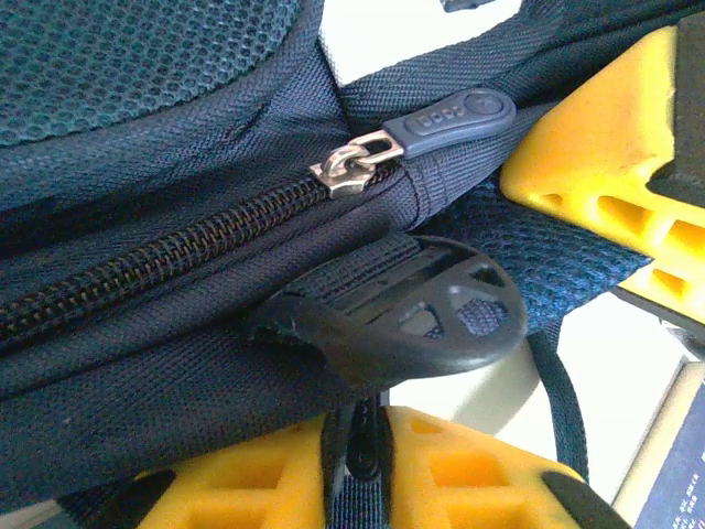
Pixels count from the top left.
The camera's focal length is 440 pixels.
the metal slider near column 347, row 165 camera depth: 3.3 in
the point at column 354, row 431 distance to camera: 3.5 in
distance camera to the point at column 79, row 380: 2.6 in
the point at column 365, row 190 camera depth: 3.3 in
